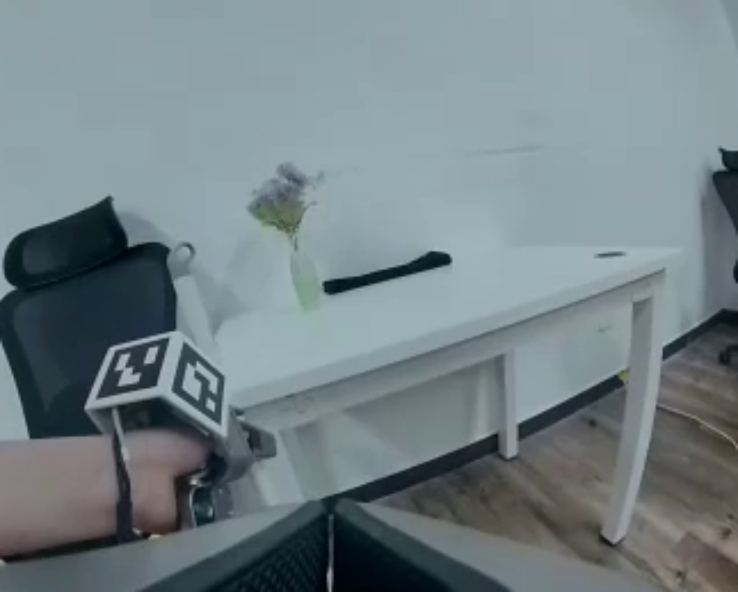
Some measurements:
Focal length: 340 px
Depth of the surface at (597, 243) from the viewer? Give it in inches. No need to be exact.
Estimated at 50in.
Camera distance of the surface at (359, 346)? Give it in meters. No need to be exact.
It's 0.41m away.
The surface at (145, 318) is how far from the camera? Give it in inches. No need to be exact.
That's 27in.
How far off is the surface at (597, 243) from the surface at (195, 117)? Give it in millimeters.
Somewhere around 1449mm.
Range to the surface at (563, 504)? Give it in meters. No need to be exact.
Looks like 0.91m.
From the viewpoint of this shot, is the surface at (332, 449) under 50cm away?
No
